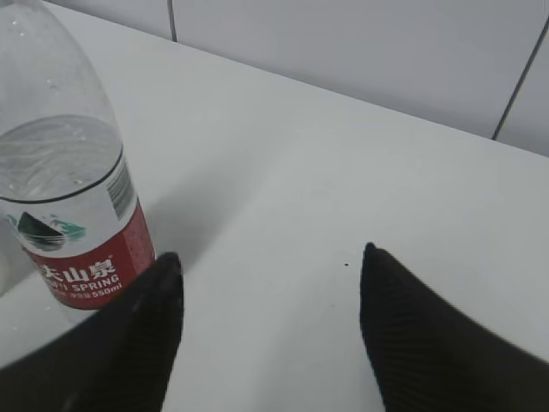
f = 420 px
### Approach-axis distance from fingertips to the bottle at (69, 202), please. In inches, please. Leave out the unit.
2.7

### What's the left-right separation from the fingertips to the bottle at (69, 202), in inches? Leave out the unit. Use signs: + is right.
-3.4

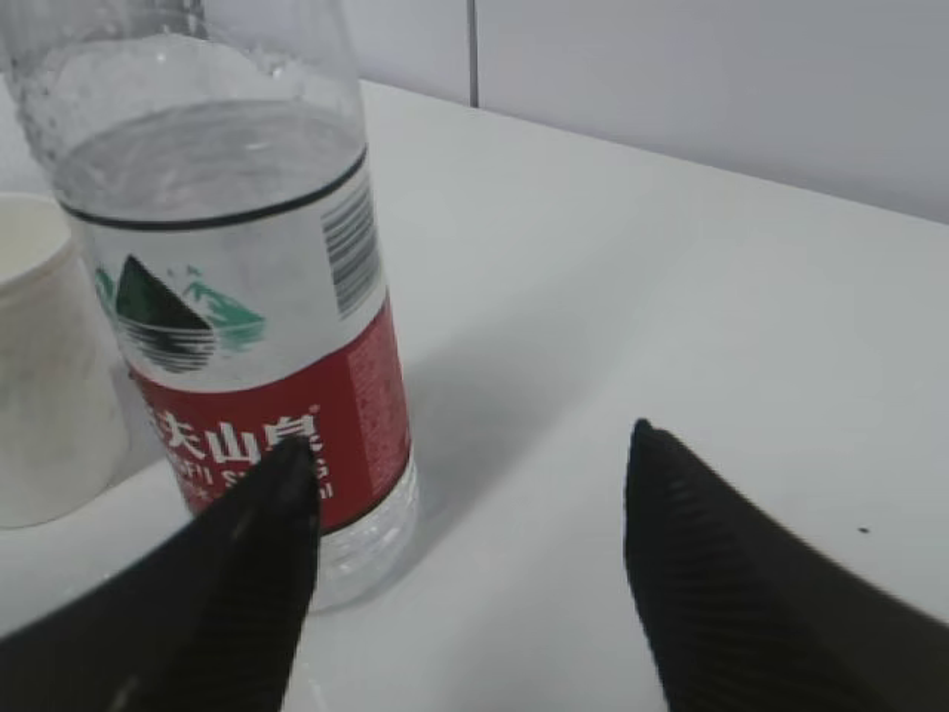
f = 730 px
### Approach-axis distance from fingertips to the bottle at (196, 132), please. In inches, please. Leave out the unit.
1.1

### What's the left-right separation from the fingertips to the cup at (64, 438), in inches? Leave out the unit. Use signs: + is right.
-4.7

